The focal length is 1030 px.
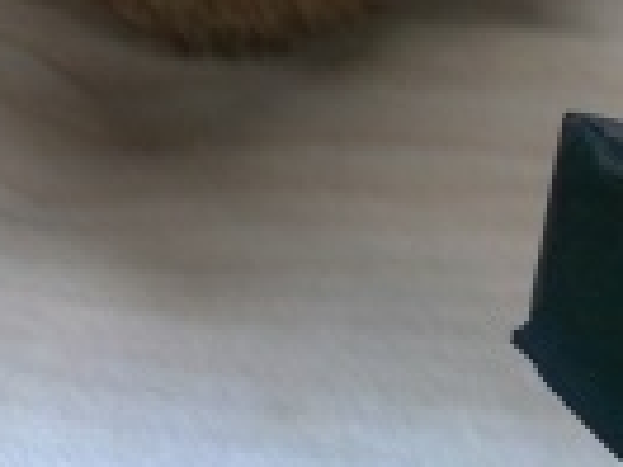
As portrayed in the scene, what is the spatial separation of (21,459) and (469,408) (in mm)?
65

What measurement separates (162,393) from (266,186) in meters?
0.04

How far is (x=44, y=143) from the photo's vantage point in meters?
0.18

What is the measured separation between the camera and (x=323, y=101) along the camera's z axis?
18.8cm

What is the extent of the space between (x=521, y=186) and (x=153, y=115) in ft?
0.20

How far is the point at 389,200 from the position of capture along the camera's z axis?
0.18 meters

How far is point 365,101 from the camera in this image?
0.19 metres

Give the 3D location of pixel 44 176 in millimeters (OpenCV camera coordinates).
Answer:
(-45, -9, 172)

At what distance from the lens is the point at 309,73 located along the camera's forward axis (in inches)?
7.55

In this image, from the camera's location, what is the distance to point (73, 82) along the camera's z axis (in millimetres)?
184

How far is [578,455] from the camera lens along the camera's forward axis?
15.9 cm

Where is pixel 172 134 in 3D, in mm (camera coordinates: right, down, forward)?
(-24, -17, 181)

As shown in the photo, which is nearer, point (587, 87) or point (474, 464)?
point (474, 464)

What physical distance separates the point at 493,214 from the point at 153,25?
0.228 ft

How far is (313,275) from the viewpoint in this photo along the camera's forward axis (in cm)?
16.9

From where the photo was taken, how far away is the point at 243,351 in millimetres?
161

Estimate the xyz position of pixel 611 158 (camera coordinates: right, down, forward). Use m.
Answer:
(0.024, -0.007, 0.095)

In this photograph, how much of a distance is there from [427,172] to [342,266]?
2.5 centimetres
